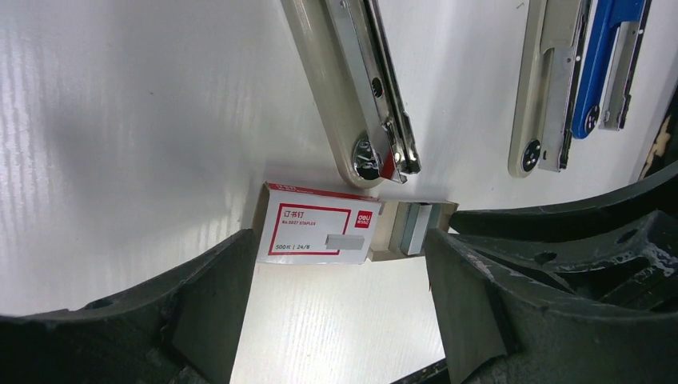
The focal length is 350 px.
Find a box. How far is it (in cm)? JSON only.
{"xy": [314, 226], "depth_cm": 17.6}
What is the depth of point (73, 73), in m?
0.115
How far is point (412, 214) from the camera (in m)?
0.234
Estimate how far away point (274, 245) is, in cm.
16.6
